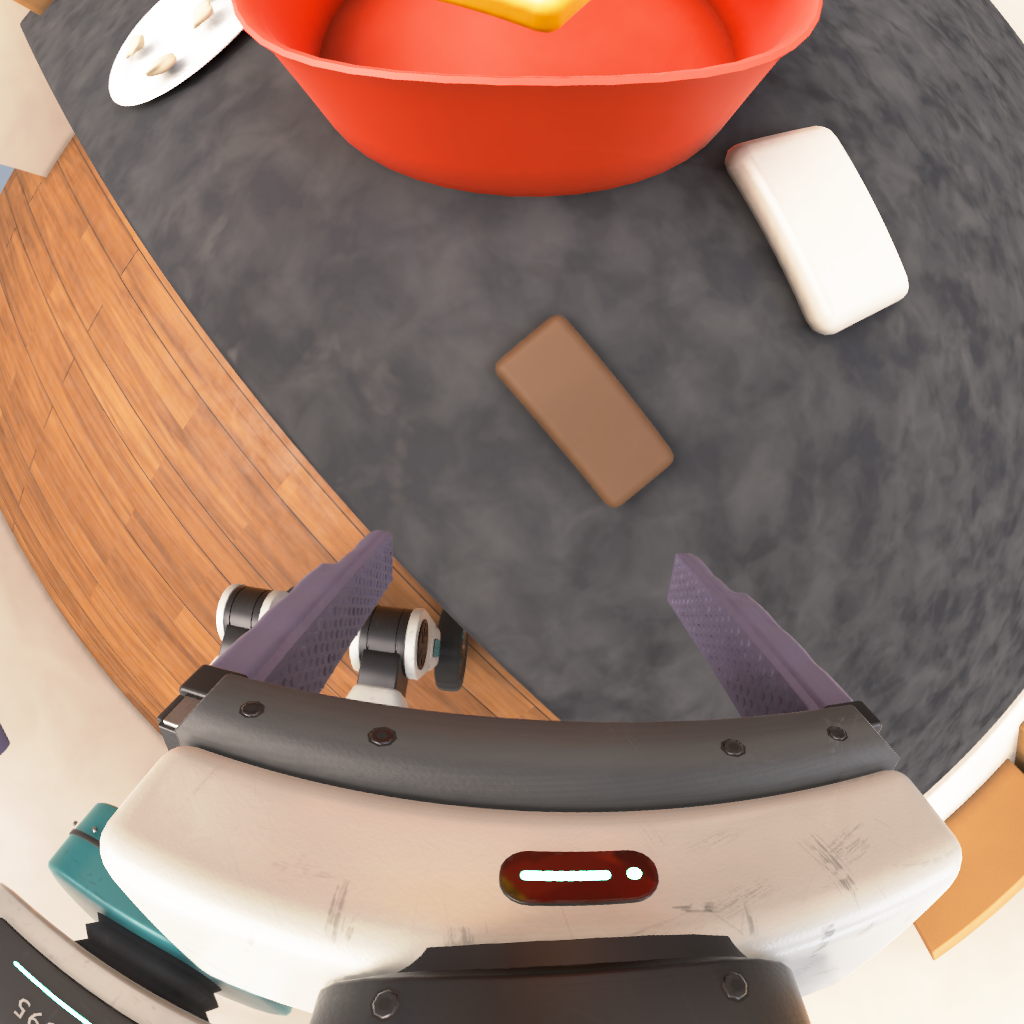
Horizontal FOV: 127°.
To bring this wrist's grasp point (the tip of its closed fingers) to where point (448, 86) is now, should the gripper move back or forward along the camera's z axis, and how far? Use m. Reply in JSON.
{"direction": "back", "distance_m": 0.066}

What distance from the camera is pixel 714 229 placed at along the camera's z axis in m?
0.272

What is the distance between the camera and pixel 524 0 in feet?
0.343

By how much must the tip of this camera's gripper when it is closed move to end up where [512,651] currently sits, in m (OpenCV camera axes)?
(-0.009, 0.086, 0.153)

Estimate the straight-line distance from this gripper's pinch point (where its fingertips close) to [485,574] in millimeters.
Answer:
141

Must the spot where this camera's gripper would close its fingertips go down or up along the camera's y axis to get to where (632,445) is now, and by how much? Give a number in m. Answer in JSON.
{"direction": "up", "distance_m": 0.070}

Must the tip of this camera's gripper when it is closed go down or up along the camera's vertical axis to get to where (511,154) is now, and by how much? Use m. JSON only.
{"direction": "up", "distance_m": 0.229}

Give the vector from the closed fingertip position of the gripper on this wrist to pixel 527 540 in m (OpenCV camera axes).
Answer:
(0.001, -0.005, 0.128)

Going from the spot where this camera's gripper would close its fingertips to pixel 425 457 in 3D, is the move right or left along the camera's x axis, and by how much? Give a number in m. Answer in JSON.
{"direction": "left", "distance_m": 0.071}

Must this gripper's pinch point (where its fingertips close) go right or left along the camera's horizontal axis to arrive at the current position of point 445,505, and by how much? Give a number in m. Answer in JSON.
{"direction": "left", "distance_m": 0.058}

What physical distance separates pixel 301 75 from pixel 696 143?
254mm

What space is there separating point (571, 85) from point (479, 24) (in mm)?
231

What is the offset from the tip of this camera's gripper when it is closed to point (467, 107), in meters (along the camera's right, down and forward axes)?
(-0.031, -0.219, -0.045)

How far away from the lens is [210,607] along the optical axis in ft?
3.853

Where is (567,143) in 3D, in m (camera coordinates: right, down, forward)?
(0.030, -0.202, 0.196)

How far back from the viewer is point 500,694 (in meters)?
1.208

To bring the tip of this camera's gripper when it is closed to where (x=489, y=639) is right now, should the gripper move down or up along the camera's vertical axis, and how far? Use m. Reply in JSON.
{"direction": "down", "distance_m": 0.076}

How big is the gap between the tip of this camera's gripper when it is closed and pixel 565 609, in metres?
0.153

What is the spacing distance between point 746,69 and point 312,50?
1.080 feet

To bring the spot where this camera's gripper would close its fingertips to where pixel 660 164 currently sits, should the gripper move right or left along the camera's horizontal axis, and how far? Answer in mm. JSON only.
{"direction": "right", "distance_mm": 92}
